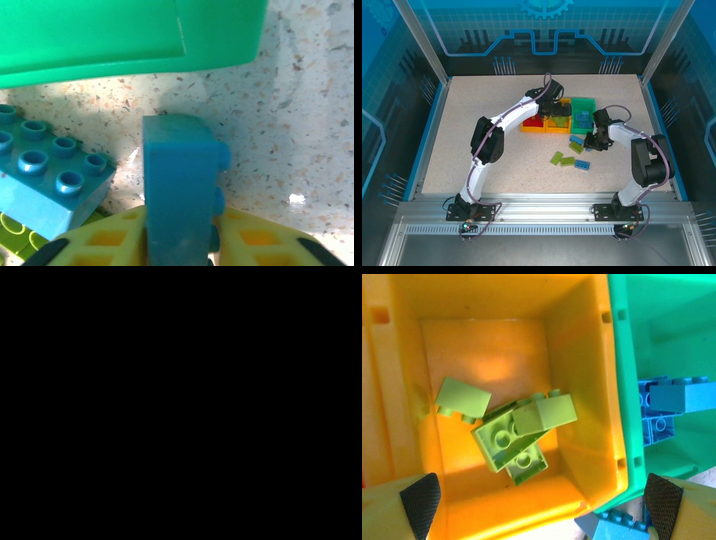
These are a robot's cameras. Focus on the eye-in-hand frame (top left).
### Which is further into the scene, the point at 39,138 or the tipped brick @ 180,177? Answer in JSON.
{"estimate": "point at 39,138"}

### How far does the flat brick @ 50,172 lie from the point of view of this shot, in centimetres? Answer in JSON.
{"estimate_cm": 8.3}

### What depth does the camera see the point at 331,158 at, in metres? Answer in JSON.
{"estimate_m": 0.079}

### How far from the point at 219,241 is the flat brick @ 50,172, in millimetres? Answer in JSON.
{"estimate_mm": 68}

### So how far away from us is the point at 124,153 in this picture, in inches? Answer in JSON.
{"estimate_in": 3.9}

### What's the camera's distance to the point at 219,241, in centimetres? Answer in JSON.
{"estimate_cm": 7.4}

